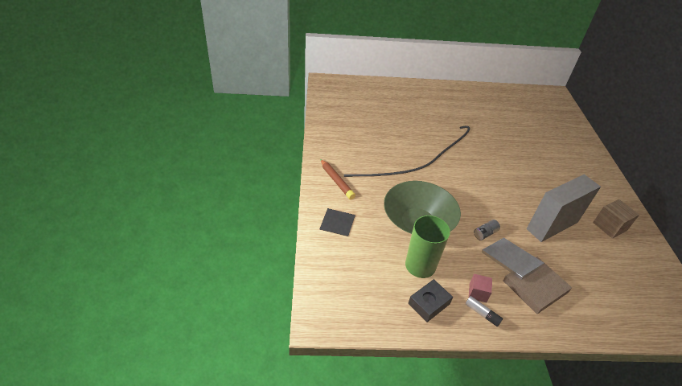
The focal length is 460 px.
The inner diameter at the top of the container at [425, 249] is 6.1 cm.
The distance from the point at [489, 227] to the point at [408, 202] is 17.2 cm.
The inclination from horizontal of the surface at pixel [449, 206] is 44°.
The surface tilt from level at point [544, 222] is 90°.
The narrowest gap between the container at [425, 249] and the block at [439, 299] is 1.9 cm.
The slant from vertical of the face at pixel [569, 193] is 90°.
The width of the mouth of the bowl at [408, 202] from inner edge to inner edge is 15.3 cm.
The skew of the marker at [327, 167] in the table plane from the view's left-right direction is 59°.
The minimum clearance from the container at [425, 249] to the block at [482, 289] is 6.5 cm.
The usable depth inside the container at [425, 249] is 9.8 cm.
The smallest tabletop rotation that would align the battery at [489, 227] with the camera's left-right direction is 34°.
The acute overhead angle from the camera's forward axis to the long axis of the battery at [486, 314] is 52°.
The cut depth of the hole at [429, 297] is 0.8 cm.
